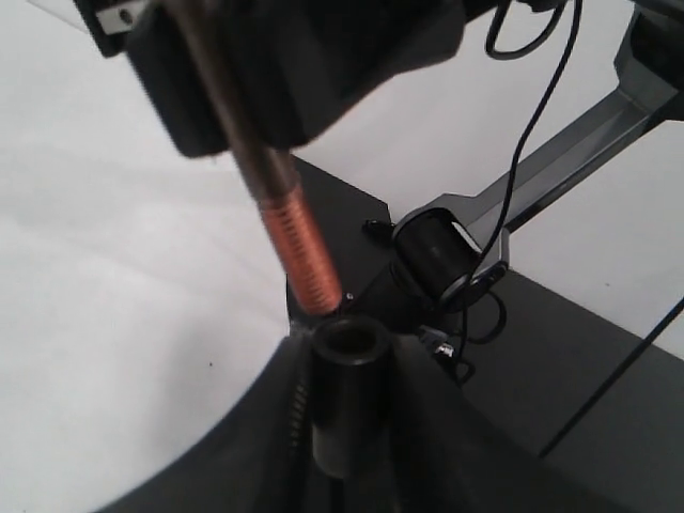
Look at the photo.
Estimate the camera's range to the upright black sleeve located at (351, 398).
0.11 metres
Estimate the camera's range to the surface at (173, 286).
0.48 metres
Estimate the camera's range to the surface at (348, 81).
0.13 metres
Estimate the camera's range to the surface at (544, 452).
0.55 metres
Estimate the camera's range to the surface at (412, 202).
0.78 metres
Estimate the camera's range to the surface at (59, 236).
0.45 metres
